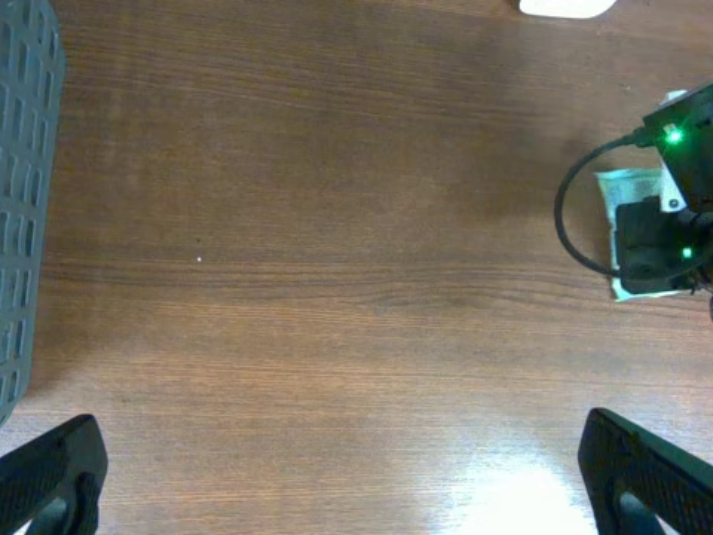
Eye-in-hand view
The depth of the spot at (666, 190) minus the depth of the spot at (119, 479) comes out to -0.07 m.
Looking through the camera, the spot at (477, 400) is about 0.44 m away.
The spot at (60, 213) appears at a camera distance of 0.40 m.
